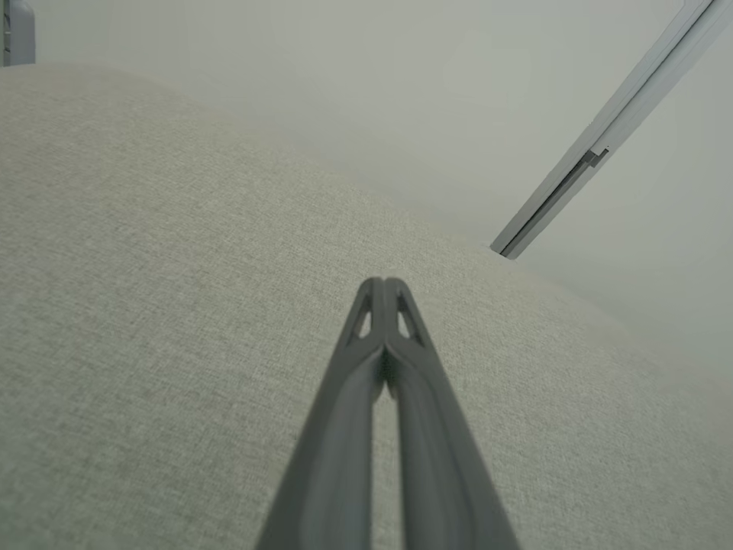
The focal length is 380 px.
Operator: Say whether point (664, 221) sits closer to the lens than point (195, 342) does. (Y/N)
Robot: N
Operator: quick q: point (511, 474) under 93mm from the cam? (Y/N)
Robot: N
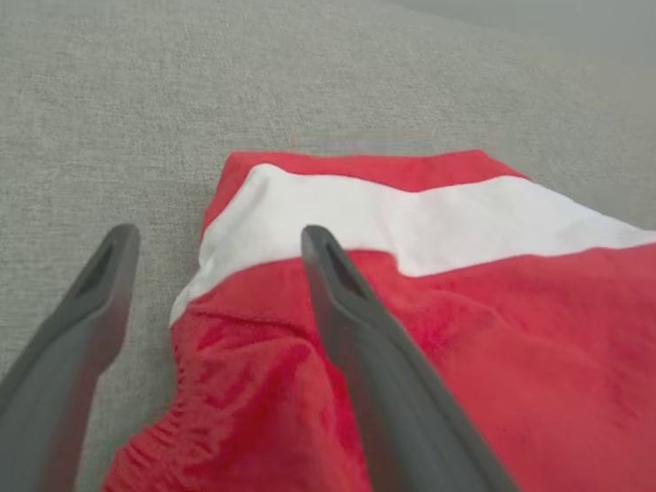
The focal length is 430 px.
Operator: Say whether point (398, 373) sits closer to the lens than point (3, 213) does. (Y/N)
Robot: Y
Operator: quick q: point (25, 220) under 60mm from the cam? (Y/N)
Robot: N
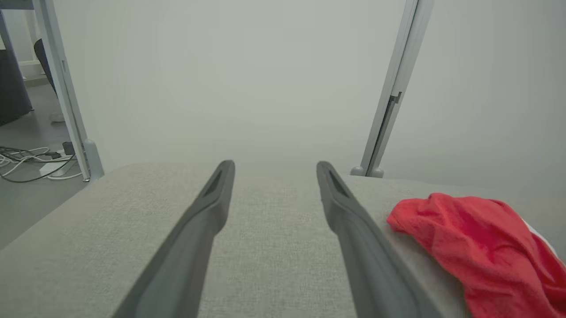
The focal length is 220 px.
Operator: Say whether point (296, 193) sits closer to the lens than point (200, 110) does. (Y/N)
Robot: Y
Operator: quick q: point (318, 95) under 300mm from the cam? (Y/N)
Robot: N
